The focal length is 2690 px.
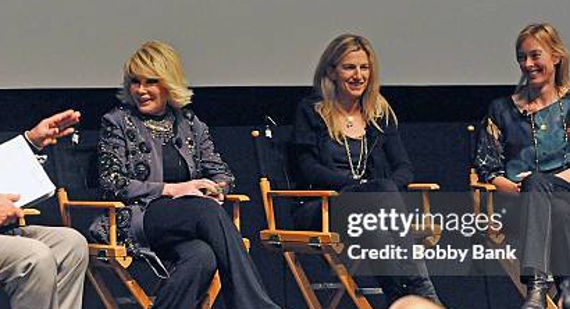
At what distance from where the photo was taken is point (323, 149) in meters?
10.3

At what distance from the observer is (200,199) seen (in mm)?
9356

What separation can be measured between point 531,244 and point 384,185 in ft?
1.95

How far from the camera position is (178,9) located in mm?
11098

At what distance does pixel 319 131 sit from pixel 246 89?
0.85 metres

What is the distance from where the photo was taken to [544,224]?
9.94 meters

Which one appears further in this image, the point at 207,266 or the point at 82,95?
the point at 82,95

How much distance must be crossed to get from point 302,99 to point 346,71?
2.06 feet

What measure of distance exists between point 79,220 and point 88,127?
0.42 meters

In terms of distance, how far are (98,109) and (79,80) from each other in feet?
0.46

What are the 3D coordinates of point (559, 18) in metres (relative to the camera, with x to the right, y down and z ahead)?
(1.17, -0.58, 11.43)

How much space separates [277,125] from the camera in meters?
11.1

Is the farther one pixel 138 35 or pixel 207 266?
pixel 138 35

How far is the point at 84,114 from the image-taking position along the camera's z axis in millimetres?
10923

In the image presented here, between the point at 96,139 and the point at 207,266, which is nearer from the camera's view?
the point at 207,266

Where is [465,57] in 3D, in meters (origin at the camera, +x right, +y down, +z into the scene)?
(0.76, -0.41, 11.41)

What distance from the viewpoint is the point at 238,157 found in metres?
11.3

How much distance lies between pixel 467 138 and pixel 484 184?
47.0 inches

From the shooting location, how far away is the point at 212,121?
36.7ft

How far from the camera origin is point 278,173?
33.6 feet

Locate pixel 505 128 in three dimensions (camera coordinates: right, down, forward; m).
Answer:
(0.87, -0.10, 10.66)
